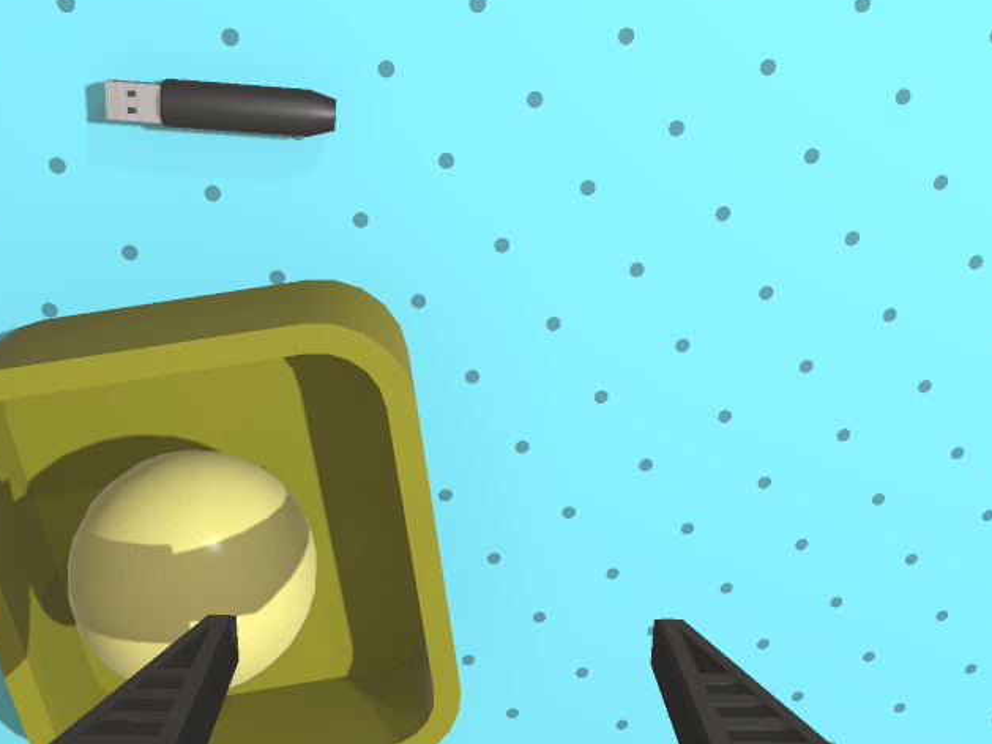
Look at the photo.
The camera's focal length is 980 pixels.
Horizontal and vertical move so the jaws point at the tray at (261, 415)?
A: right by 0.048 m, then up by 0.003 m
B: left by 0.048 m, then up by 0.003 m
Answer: B
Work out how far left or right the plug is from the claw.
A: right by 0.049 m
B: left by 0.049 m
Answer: B
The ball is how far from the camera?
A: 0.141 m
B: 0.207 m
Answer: B
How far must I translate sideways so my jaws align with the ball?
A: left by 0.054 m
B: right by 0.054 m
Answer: A
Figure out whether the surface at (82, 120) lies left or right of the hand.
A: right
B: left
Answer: B
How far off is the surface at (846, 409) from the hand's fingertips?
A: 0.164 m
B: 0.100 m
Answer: A
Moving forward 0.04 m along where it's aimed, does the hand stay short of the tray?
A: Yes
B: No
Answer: A
